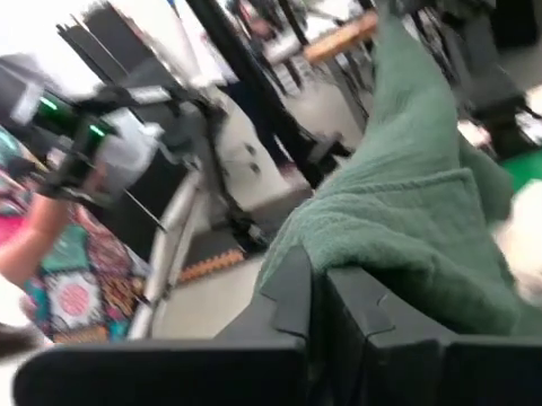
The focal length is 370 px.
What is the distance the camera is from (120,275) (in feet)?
8.872

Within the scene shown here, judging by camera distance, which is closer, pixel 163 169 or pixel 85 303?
pixel 85 303

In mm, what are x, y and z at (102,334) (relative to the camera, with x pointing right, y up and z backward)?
(-1075, -839, -2341)

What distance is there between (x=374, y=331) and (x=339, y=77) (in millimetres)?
2293

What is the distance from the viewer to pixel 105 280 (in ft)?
8.423

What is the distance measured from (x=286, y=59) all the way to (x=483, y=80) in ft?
5.441

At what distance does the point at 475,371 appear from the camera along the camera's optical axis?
0.035 m

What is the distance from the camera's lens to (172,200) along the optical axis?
342.1 centimetres

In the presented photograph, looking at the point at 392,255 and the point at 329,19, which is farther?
the point at 329,19

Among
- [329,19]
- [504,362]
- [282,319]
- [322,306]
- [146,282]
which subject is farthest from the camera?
[146,282]

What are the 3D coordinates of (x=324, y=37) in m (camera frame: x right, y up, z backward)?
(0.293, 0.899, -1.983)

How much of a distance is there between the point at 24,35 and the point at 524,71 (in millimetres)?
3562

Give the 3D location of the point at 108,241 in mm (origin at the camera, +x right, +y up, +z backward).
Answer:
(-1215, -292, -2764)

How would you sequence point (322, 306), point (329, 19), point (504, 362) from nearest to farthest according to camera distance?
point (504, 362)
point (322, 306)
point (329, 19)

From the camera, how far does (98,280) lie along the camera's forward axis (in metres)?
2.519

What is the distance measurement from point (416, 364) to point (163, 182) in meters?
3.455

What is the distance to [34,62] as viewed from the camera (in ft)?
8.423

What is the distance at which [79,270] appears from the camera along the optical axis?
2420 mm

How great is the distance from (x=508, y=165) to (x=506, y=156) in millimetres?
20

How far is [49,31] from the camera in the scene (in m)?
2.877

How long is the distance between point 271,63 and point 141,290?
1.916m

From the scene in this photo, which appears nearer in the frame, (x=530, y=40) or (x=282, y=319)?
(x=282, y=319)

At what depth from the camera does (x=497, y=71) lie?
0.658m
